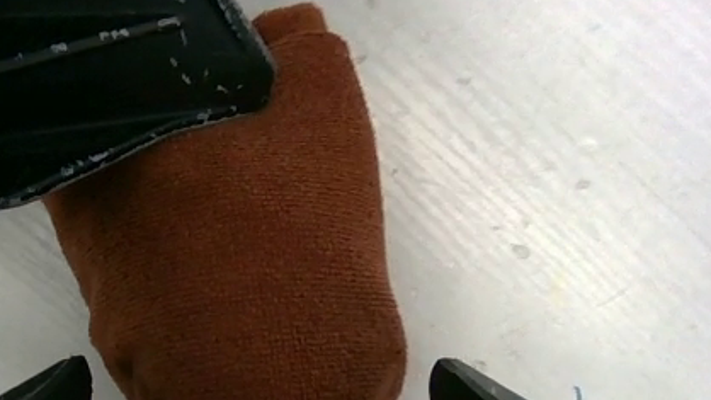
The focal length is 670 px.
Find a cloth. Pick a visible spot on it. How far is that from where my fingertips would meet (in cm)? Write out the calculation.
Where the fingertips would meet: pixel (259, 375), depth: about 14.9 cm
Cloth: pixel (223, 251), depth: about 13.6 cm
Ahead = object depth - fingertip depth = 13.6 - 14.9 = -1.3 cm
Right of the fingertips: about -0.7 cm
Down from the fingertips: about -2.7 cm
Distance = sqrt(ahead^2 + right^2 + down^2) = sqrt((-1.3)^2 + (-0.7)^2 + (-2.7)^2) = 3.1 cm
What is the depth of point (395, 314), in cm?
14.8
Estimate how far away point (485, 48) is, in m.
0.183
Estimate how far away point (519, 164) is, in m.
0.187
